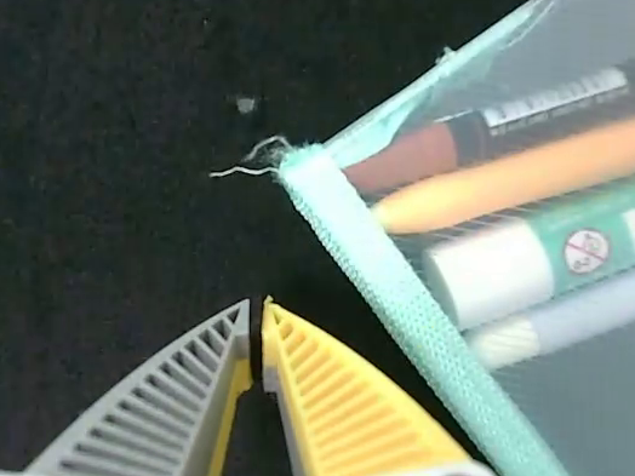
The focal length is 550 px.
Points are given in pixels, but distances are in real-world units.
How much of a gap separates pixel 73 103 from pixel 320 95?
6.0 centimetres

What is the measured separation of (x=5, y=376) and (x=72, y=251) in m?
0.033

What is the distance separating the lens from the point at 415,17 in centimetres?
13.5

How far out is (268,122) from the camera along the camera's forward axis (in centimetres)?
13.2

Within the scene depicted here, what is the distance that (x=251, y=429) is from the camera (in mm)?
127

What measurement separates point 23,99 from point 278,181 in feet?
0.216

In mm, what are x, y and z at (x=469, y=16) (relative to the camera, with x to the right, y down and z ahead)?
(36, -53, 134)

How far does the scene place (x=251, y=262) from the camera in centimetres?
13.0

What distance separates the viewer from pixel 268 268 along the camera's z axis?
0.130 meters

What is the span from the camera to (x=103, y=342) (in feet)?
0.418

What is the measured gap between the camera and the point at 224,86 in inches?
5.21

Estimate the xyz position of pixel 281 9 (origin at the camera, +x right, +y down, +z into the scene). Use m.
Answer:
(-0.009, -0.056, 0.134)

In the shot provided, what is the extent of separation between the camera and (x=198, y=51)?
0.133 metres

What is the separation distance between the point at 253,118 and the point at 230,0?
30mm

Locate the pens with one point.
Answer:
[541, 176]
